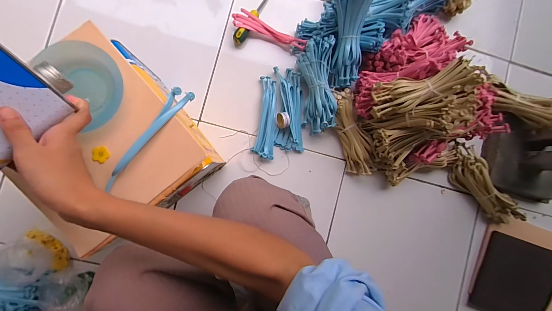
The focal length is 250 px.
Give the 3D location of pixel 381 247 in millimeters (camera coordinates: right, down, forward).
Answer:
(284, 249, 680)

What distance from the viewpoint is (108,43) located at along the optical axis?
38.1 centimetres

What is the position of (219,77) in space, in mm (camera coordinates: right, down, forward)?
(-145, -201, 645)

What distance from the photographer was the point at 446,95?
0.504 meters

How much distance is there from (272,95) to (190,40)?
0.264 meters

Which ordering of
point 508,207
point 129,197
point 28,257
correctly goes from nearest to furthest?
point 129,197 < point 28,257 < point 508,207

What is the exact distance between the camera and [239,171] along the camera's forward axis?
64.1cm

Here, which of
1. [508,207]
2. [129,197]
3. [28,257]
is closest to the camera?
[129,197]

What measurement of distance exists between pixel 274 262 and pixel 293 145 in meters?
0.411

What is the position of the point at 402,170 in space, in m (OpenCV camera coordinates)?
(0.304, 0.037, 0.604)

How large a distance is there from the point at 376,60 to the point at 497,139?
369 mm

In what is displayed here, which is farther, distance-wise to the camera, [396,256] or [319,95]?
[396,256]

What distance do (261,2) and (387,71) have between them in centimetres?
36.2

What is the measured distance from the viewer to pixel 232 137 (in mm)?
642

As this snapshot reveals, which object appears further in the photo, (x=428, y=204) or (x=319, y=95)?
(x=428, y=204)

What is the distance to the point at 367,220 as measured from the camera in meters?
0.679

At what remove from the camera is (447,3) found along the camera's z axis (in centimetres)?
65.3

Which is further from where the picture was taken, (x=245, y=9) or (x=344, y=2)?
(x=245, y=9)

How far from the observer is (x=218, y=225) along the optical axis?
26.3 centimetres

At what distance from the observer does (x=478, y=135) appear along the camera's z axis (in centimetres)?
59.5

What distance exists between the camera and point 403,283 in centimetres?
67.6

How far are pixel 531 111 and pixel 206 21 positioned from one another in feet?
2.642

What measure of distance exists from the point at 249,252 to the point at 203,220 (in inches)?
2.28
